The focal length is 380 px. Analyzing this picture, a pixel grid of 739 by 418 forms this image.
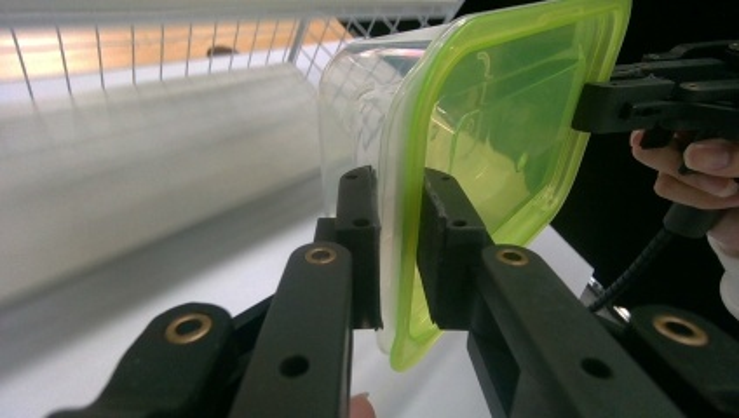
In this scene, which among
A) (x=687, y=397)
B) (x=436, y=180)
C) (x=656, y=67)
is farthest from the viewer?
(x=656, y=67)

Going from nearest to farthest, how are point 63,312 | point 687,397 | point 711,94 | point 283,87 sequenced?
point 687,397, point 711,94, point 63,312, point 283,87

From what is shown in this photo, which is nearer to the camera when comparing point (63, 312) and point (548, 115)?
point (548, 115)

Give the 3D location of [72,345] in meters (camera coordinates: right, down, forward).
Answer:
(-0.185, 0.086, 0.234)

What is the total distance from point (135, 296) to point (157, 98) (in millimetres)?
193

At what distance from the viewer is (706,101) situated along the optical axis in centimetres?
17.2

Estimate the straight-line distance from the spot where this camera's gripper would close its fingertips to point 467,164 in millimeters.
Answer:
81

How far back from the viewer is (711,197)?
0.209 m

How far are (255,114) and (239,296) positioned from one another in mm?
200

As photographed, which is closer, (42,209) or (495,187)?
(495,187)

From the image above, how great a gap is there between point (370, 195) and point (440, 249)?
0.023 meters

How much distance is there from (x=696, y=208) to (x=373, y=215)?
0.759 ft

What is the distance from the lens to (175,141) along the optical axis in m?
0.337

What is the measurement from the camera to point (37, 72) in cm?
30.9

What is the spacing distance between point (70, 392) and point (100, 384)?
14mm

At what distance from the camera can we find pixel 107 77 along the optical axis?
1.117 ft

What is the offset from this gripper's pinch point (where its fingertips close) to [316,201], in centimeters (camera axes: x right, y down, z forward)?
(-6.3, -1.4, 27.4)

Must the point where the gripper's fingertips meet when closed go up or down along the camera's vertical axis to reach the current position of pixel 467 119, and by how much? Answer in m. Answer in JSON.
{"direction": "up", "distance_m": 0.046}

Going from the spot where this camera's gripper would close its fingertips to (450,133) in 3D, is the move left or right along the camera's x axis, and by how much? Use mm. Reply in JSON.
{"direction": "right", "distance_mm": 26}

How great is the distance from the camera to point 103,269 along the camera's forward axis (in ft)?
0.871

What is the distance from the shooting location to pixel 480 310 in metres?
0.077

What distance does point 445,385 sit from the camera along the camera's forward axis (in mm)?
329

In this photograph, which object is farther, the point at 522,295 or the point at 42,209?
the point at 42,209

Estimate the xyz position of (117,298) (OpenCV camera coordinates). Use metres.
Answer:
(-0.174, 0.063, 0.260)

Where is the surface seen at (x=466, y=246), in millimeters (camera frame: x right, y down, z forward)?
(21, 8, 80)

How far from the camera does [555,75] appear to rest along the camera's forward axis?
17.5 centimetres
